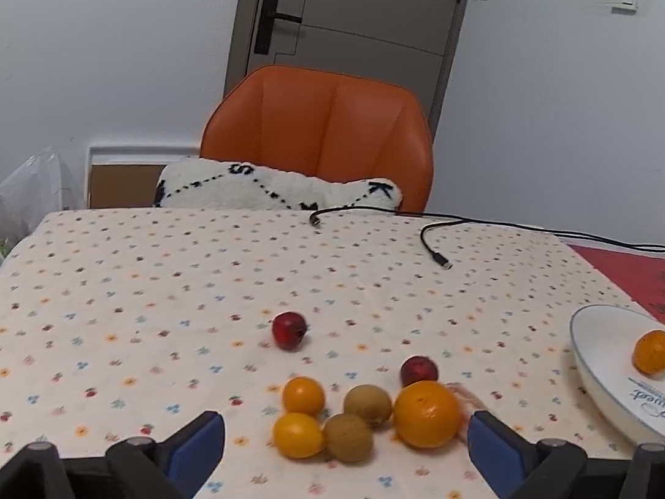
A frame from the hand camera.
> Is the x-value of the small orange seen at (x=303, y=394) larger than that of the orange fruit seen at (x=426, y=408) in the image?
No.
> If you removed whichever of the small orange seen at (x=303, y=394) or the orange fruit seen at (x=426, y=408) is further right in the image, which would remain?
The small orange.
